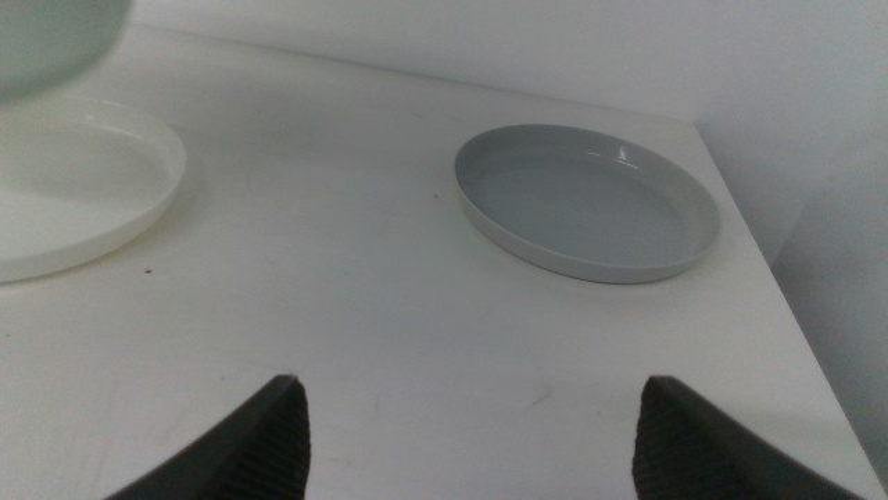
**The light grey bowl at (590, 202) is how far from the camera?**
~45.1 cm

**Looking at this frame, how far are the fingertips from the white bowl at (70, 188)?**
~35.3 cm

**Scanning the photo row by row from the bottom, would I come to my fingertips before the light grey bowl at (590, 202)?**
yes

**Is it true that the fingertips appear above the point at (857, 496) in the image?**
yes

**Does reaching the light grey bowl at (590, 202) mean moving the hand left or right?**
right

